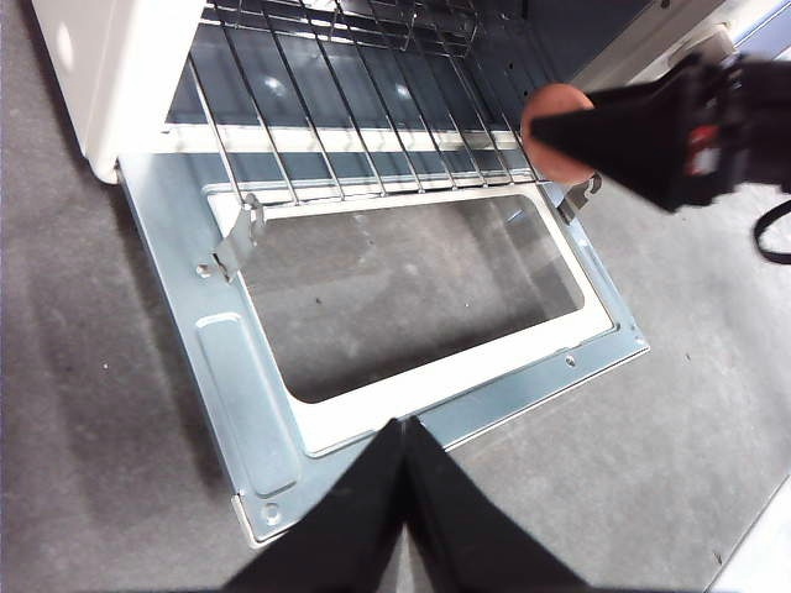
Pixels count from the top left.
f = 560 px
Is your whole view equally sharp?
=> No, the gripper parts close to the camera are blurry, while the oven door and rack are fairly sharp.
Which side of the fingers is the egg seen at [555, 101] on, and how far over (mm)? Use signs: + is right.
=> +81
For the egg seen at [555, 101], give the up-or-down offset from the gripper's boresight in the wrist image. Give it in mm. Use signs: + is down.
=> -63
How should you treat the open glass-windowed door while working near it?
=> Avoid pressing down or leaning on it.
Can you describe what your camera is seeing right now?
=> A black gripper is holding a rounded orange-brown object beside the wire rack of a small white oven, whose windowed door is open above a grey surface.
